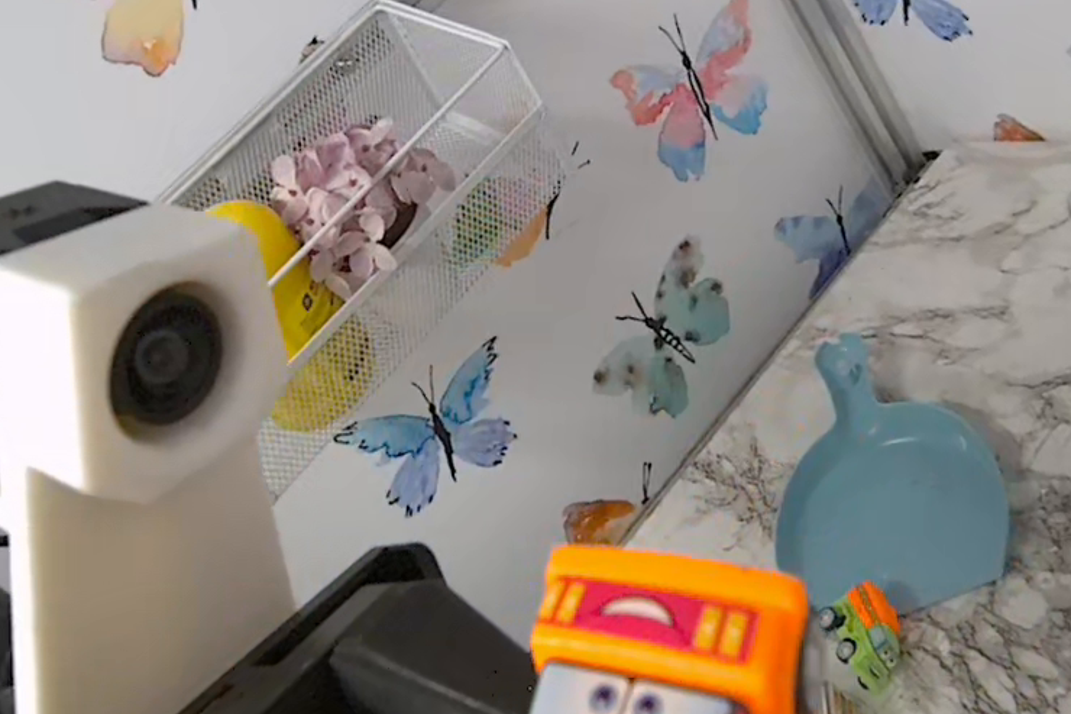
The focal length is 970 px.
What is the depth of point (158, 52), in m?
0.641
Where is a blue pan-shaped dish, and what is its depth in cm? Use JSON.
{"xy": [895, 494], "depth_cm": 61.2}
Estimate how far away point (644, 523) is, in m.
0.746
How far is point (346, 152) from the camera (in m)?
0.516
